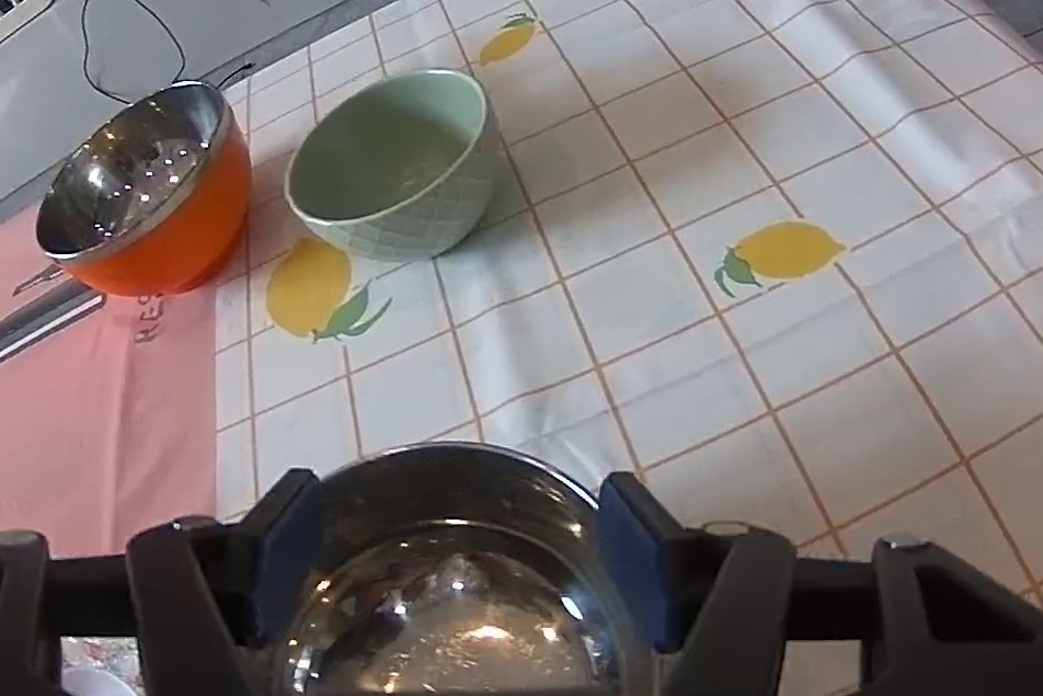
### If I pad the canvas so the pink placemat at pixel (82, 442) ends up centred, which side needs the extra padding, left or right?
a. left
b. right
a

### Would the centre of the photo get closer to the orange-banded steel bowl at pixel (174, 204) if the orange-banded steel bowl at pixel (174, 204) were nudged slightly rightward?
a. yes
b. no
a

